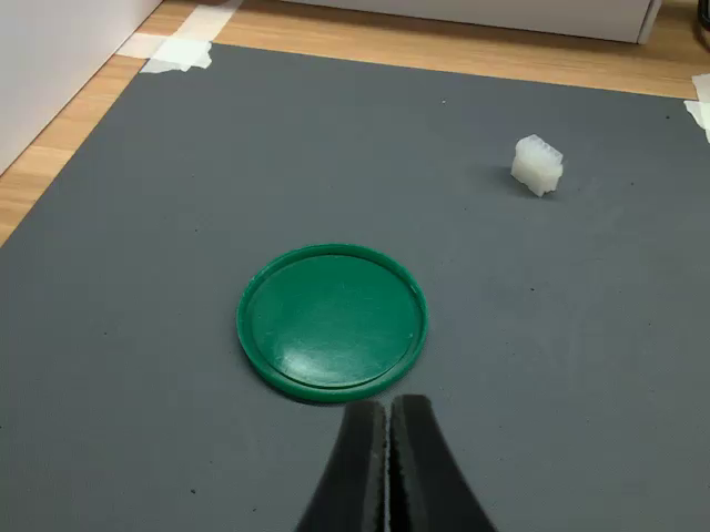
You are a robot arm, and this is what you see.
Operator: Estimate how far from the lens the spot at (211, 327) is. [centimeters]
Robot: Roughly 31.3 centimeters.
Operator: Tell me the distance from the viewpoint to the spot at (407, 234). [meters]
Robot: Roughly 0.354 meters.
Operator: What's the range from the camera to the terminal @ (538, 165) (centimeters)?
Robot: Roughly 37.1 centimeters.
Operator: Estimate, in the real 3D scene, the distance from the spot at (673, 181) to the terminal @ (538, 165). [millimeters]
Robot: Roughly 79 millimeters.
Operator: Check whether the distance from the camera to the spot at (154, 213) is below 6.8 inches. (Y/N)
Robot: N.
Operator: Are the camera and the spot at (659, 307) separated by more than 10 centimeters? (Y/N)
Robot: Y.
